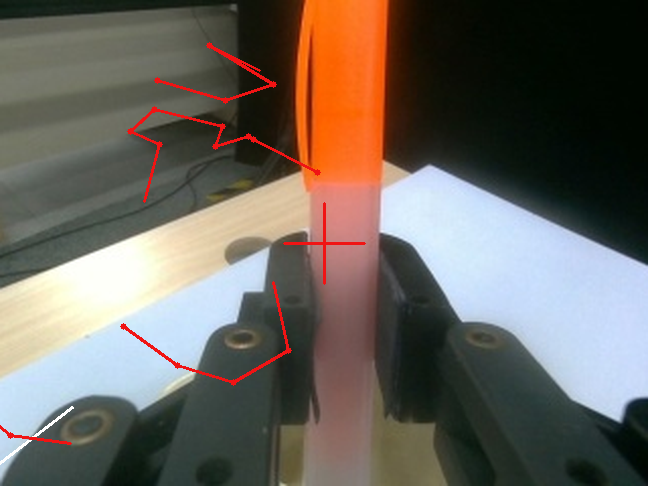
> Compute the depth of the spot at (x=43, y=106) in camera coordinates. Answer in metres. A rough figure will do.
1.22
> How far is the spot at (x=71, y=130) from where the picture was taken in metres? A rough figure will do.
1.32
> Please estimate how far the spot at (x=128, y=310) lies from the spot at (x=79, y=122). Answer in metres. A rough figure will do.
1.26
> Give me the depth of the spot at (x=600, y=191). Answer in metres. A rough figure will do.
0.56
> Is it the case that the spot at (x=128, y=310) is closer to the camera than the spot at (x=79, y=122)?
Yes.
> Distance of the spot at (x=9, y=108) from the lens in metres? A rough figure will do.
1.15
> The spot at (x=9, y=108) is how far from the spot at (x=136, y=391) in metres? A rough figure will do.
1.27
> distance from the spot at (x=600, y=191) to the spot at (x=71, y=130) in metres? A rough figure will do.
1.39
